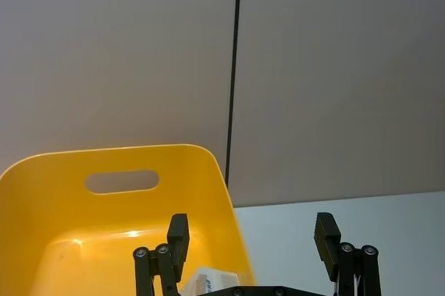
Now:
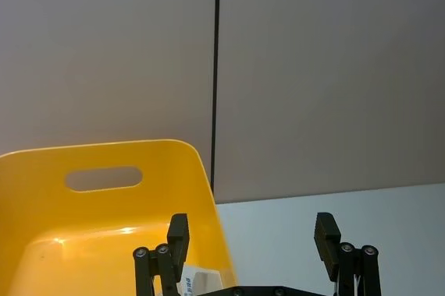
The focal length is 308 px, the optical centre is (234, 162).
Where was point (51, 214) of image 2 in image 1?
[71, 215]
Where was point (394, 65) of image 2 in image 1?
[408, 73]
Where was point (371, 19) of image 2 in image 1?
[386, 28]
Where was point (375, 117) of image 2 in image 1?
[388, 123]
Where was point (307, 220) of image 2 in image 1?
hidden
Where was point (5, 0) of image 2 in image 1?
[37, 11]
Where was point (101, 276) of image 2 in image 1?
[118, 276]
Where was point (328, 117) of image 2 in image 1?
[342, 123]
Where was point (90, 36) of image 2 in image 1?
[114, 44]
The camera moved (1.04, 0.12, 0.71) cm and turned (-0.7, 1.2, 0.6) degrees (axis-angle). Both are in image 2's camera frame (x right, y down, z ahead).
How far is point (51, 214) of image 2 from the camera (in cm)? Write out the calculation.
In image 1: (71, 215)
Lens distortion: small
Corrected for the turn = (71, 215) rotated by (0.7, -1.2, -0.6) degrees = (64, 213)
Shift in x = 64 - 51 = 13 px
Pixels from centre = 64 - 234 = -170 px
Depth = (focal length * move right - pixels from centre * move ahead) / shift = (308 * 1.04 - (-170) * 0.71) / 13 = (320.32 - (-120.7)) / 13 = 441.02 / 13 = 33.9 cm
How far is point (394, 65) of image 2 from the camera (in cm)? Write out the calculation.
In image 1: (408, 73)
Lens distortion: small
Corrected for the turn = (408, 73) rotated by (0.7, -1.2, -0.6) degrees = (399, 68)
Shift in x = 399 - 394 = 5 px, too small to triangulate
Depth by eye: about 33.9 cm
